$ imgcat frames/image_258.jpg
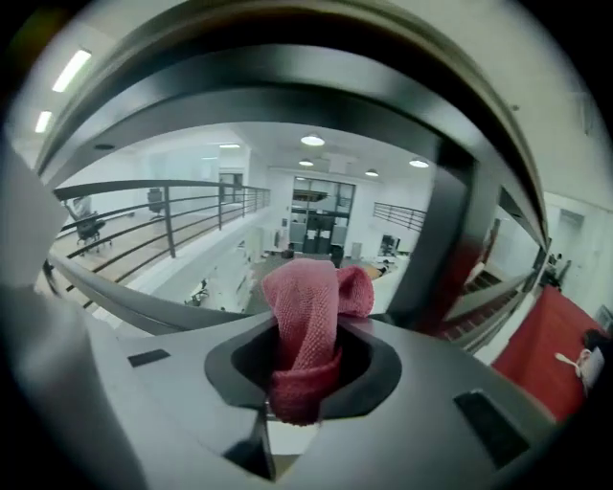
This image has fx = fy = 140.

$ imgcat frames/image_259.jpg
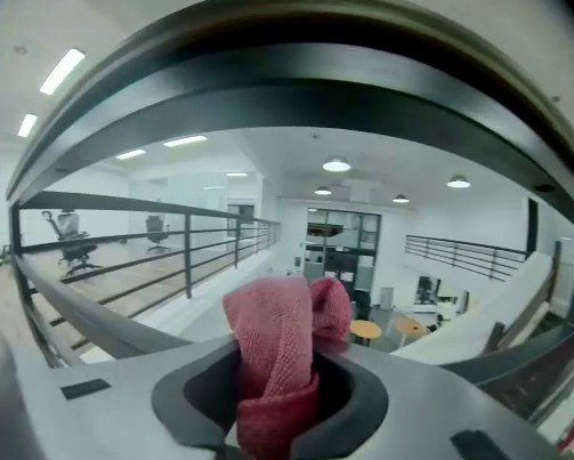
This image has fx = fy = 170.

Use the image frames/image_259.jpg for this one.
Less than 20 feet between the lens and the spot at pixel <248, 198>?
No
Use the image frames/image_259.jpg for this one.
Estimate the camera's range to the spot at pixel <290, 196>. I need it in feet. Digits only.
26.3
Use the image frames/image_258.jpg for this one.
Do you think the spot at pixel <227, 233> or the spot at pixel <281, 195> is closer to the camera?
spot at pixel <227, 233>
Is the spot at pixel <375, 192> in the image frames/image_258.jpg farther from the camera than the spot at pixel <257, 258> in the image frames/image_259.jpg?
Yes
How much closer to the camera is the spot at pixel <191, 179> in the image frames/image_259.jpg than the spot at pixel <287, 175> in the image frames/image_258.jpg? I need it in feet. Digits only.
7.1
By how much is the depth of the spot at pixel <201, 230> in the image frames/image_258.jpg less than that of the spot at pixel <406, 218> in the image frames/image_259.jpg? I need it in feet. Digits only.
18.0
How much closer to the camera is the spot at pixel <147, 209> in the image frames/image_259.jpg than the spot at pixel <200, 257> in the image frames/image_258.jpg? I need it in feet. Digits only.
2.1
